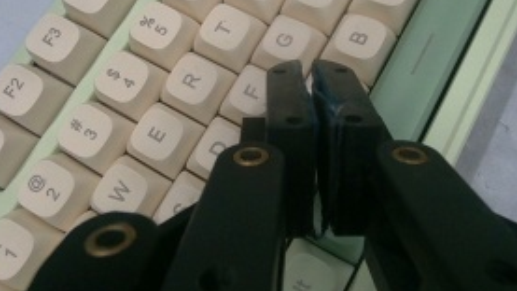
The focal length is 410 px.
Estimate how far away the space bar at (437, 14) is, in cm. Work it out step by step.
True size ≈ 1.7 cm
Edges: (419, 5), (471, 31)
Size in pixels = √((471 - 419)² + (31 - 5)²) = 58 px
Distance from the camera = focal length · true size / size in pixels = 410 · 1.7 / 58 = 12.0 cm
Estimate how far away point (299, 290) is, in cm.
9.9
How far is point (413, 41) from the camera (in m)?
0.12
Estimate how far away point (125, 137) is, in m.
0.12
